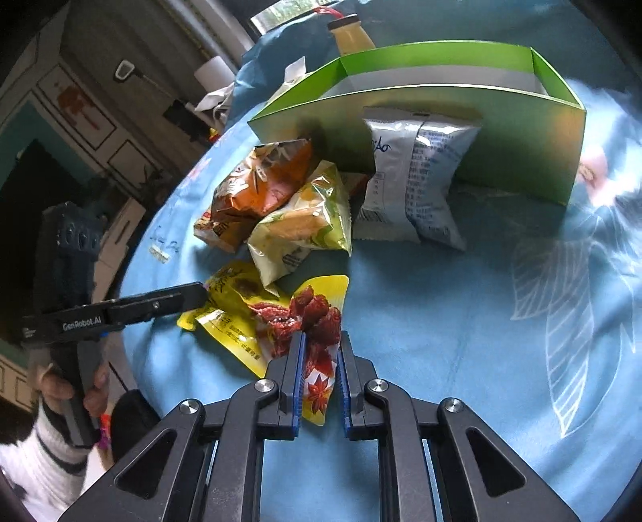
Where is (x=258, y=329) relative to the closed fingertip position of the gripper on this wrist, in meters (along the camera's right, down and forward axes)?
(-0.037, -0.004, 0.011)

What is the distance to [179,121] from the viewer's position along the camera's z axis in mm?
1016

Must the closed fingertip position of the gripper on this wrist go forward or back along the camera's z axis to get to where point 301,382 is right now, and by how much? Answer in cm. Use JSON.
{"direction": "back", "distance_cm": 4.4}

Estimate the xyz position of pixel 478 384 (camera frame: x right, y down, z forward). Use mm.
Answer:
(69, 48, 83)

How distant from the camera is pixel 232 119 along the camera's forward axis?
60.9cm

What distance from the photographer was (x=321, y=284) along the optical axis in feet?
0.393

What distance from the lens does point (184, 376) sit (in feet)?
0.519

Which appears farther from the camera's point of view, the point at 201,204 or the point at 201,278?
the point at 201,204

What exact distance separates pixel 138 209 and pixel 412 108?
89.88 inches

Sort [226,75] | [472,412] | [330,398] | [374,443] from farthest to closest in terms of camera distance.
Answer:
[226,75]
[330,398]
[374,443]
[472,412]

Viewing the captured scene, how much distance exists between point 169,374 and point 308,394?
0.137 meters

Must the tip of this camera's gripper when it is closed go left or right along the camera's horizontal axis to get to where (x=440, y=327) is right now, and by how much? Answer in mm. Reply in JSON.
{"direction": "right", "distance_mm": 57}

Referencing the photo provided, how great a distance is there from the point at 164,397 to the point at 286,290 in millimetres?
137

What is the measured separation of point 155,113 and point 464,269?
224.9 cm

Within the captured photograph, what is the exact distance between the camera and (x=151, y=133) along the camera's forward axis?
1.572 metres

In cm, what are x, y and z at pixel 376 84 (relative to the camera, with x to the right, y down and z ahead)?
(8.2, -27.0, 26.9)

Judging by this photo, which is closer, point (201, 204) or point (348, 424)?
point (348, 424)

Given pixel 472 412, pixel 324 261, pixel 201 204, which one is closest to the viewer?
pixel 472 412

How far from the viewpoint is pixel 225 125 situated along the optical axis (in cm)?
63.6

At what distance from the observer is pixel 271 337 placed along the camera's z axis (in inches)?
5.07

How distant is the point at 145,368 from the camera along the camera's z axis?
0.187 meters

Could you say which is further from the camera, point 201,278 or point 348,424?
point 201,278

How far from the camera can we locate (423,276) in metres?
0.123

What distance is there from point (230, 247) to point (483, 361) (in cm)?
20.3

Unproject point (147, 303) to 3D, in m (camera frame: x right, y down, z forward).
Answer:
(-0.113, 0.019, 0.134)

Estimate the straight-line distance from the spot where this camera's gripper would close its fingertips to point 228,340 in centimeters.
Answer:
6.1

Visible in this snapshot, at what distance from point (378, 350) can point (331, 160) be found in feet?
0.528
